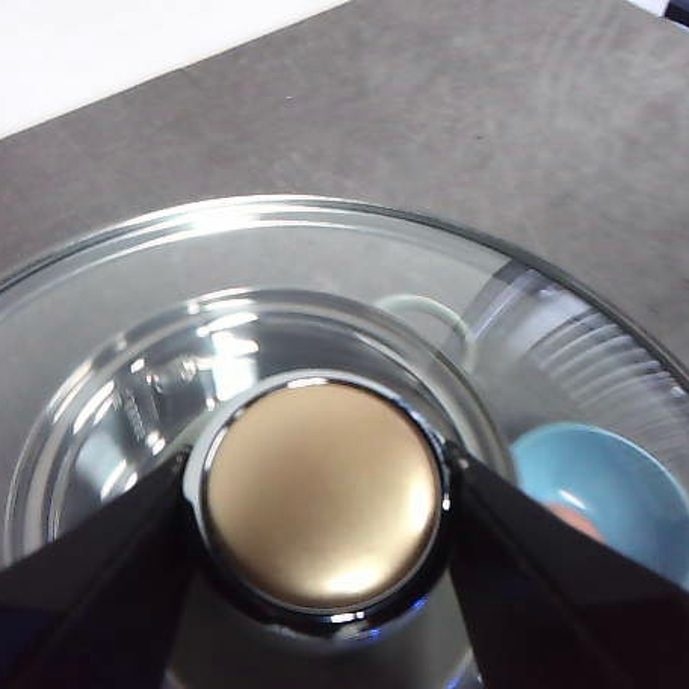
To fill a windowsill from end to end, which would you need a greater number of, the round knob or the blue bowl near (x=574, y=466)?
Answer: The round knob
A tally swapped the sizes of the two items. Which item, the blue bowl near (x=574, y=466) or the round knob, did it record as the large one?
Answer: The round knob
